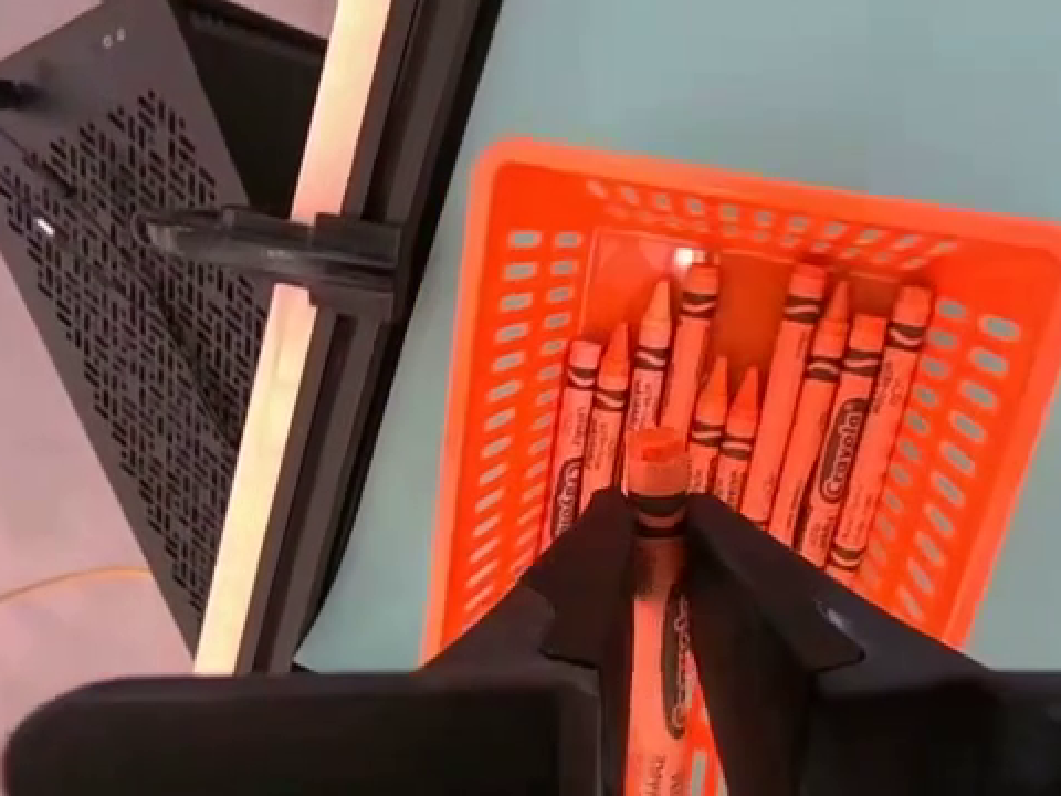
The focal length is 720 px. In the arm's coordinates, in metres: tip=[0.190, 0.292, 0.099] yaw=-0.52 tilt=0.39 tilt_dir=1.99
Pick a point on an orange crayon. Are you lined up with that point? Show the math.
Orange crayon: pixel (657, 474)
Going straight down, the gripper lands at: (733, 440)
Offset right in the image ≈ 0.002 m
Offset up in the image ≈ 0.012 m (measured parallel to the ground, though from here the point appears below the landing spot)
Image right, in the arm's axes = (cos(yaw), sin(yaw)) = (cos(-0.52), sin(-0.52)) = (0.868, -0.497)
Image up, in the arm's axes = (-sin(yaw), cos(yaw)) = (0.497, 0.868)
Move = offset right × image right + offset up × image up = 0.002 × (0.868, -0.497) + 0.012 × (0.497, 0.868) = (0.008, 0.009) m
Target = tip + move = (0.190, 0.292) + (0.008, 0.009) = (0.198, 0.301) m
Distance to move = √(0.008² + 0.009²) = 0.012 m
Lined up (within 0.02 m)? 0.012 < 0.02, so yes
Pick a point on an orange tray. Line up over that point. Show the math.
Orange tray: pixel (984, 246)
Going straight down, the gripper lands at: (733, 440)
Offset right in the image ≈ 0.049 m
Offset up in the image ≈ 0.044 m
Image right, in the arm's axes = (cos(yaw), sin(yaw)) = (cos(-0.52), sin(-0.52)) = (0.868, -0.497)
Image up, in the arm's axes = (-sin(yaw), cos(yaw)) = (0.497, 0.868)
Move = offset right × image right + offset up × image up = 0.049 × (0.868, -0.497) + 0.044 × (0.497, 0.868) = (0.064, 0.014) m
Target = tip + move = (0.190, 0.292) + (0.064, 0.014) = (0.254, 0.306) m
Distance to move = √(0.064² + 0.014²) = 0.066 m
Lined up before moving (within 0.02 m)? 0.066 ≥ 0.02, so no
